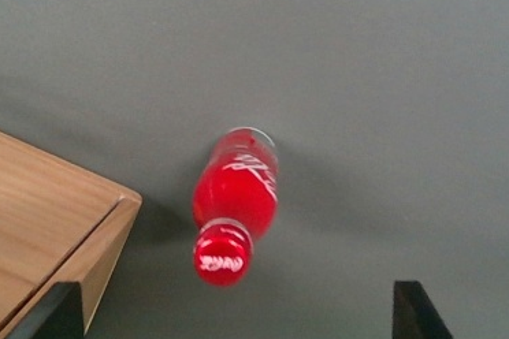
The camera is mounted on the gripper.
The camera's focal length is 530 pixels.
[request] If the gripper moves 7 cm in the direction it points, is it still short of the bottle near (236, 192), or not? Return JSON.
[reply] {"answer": true}
